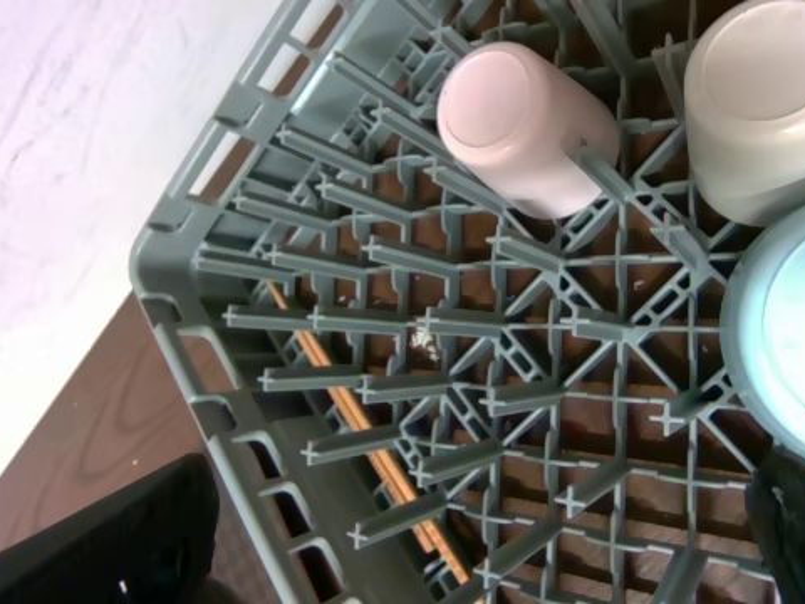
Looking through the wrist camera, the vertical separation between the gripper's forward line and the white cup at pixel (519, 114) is 1.8 in up.
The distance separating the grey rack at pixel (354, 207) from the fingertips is 11.5 in.
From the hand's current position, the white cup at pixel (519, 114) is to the right.
